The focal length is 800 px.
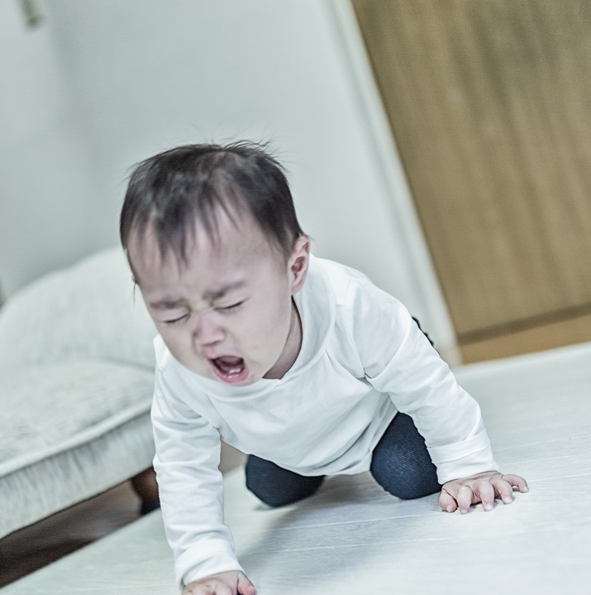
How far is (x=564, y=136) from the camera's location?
1.94 metres

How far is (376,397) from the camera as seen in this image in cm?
103

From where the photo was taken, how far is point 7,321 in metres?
1.78

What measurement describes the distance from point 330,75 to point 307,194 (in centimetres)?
34

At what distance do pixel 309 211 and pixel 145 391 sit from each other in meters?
1.07

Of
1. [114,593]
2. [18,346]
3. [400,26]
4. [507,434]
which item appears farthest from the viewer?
[400,26]

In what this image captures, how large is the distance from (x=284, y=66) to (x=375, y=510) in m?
1.56

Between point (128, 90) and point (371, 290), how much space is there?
188 cm

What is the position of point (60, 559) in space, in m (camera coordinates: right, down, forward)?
(-0.37, 0.41, 1.25)

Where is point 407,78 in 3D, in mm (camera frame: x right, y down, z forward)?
(301, -587, 2136)

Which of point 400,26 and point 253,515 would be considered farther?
point 400,26

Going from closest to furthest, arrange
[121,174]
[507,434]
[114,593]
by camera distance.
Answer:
1. [114,593]
2. [507,434]
3. [121,174]

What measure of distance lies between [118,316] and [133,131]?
1.22 meters

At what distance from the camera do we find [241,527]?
112 cm

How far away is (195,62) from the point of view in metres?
2.40

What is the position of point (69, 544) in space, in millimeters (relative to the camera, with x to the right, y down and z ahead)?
(-384, 421, 1353)

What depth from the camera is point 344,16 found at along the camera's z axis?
7.09 ft

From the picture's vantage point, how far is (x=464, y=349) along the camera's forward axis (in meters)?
2.10

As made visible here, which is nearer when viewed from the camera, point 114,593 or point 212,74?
point 114,593

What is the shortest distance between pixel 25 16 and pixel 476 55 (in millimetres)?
1589

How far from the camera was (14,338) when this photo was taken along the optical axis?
5.64ft

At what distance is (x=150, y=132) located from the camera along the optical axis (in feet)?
8.39
